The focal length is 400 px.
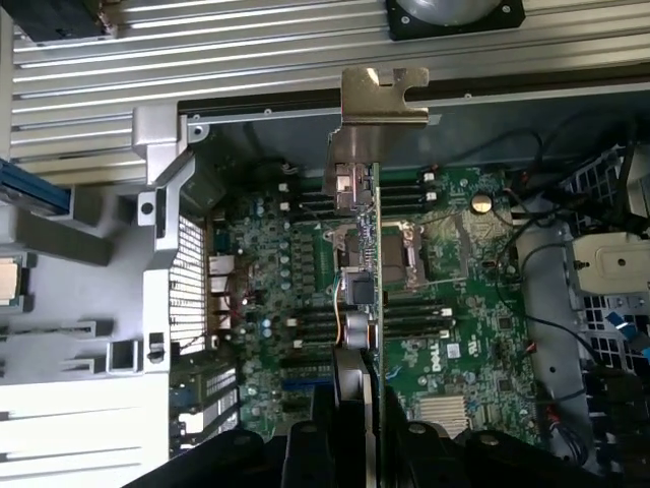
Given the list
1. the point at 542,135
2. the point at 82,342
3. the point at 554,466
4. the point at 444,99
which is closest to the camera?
the point at 554,466

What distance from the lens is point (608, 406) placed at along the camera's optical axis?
30.8 centimetres

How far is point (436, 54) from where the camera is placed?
1.546ft

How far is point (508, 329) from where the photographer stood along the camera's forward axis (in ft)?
1.275

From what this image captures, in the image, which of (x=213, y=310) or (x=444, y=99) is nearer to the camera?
(x=444, y=99)

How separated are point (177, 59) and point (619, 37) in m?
0.518

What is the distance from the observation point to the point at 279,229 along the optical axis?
415 mm

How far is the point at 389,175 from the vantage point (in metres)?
0.419

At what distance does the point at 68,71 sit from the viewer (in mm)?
473

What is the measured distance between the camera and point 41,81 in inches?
18.65

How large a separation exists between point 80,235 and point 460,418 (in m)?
0.400

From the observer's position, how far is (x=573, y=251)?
1.046 feet

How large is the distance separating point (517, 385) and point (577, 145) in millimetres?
235

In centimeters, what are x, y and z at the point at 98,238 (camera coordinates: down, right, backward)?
(-1.1, -23.6, -41.3)

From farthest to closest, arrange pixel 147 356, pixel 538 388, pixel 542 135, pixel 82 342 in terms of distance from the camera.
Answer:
pixel 82 342, pixel 538 388, pixel 542 135, pixel 147 356

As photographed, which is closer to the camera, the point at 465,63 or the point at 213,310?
the point at 213,310

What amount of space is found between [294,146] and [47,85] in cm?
34.5

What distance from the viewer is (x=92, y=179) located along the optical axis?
1.476 ft

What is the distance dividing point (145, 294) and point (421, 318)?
25.2 cm

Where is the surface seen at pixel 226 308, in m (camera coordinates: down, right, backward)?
(0.058, -0.095, -0.390)

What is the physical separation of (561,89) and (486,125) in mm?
60

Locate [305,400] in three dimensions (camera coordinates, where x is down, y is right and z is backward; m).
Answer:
(0.146, -0.018, -0.384)

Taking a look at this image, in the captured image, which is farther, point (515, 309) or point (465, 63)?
point (465, 63)
